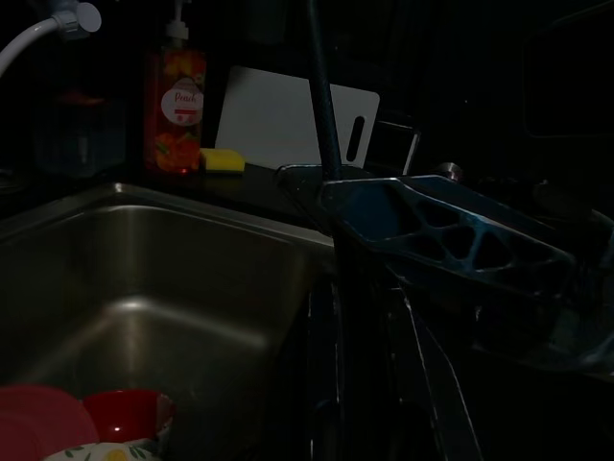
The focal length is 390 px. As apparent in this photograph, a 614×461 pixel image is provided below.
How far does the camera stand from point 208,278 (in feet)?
1.951

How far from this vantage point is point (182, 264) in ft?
1.948

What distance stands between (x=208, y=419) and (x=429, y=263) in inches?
19.07

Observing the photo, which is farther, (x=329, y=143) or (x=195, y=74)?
(x=195, y=74)

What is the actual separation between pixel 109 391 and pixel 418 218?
540 mm

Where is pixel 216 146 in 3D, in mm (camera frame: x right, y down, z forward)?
(-186, -165, 769)

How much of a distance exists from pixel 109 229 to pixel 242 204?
193mm

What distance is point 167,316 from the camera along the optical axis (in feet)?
1.987

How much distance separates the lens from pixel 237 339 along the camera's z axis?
0.602 m

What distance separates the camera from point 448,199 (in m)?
0.092

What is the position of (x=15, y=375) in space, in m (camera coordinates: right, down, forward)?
(-0.347, 0.172, 0.455)

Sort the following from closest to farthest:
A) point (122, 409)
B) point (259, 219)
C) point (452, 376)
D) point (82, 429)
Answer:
point (452, 376)
point (82, 429)
point (122, 409)
point (259, 219)

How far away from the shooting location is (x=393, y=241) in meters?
0.091

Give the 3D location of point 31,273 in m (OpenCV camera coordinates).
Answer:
(-0.331, 0.052, 0.456)

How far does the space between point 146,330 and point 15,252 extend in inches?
8.54

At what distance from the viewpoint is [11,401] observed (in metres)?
0.381

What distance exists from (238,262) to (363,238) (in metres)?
0.506

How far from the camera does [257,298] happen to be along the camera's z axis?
23.31 inches

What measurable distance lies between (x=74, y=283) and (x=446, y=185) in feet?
1.848

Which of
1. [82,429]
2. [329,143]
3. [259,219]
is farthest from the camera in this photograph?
[259,219]

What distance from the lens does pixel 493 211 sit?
9.5 centimetres

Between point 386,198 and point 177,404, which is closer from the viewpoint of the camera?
point 386,198

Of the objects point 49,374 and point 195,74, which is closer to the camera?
point 49,374
